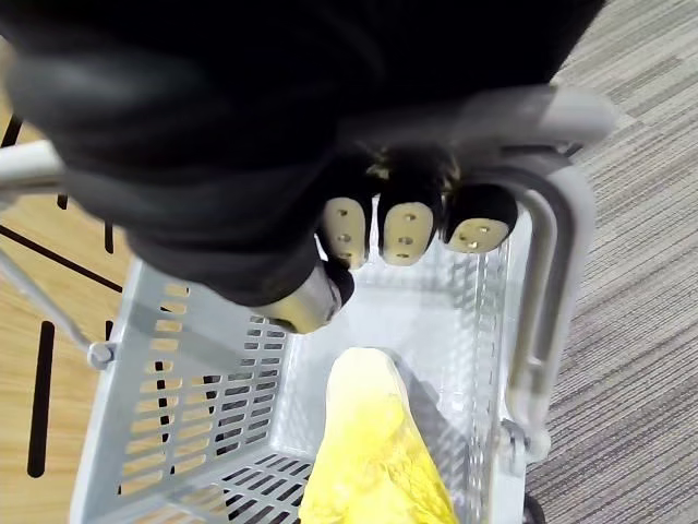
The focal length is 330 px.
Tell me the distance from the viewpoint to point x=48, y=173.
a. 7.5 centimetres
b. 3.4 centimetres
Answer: a
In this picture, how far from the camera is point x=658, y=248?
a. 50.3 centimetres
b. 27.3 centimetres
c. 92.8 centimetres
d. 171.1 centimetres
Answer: a
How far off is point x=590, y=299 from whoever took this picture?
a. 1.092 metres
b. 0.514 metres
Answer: b
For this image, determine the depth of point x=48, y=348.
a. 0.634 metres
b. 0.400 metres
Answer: b
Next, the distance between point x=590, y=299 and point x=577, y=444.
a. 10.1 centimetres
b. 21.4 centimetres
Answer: b
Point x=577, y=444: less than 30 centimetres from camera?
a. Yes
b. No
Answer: b
